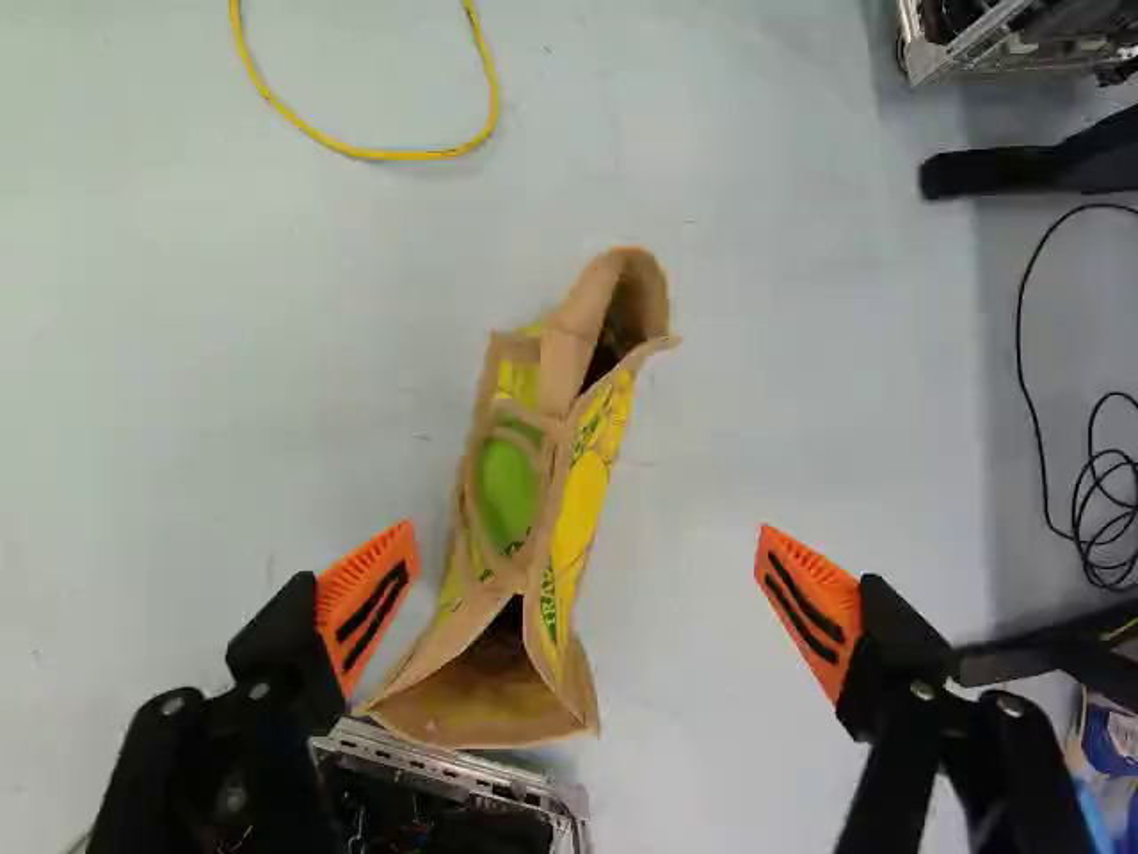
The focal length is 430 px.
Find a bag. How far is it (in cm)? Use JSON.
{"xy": [495, 675], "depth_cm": 43.1}
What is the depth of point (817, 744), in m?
0.79
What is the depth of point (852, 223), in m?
0.69
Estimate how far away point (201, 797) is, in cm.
9.9
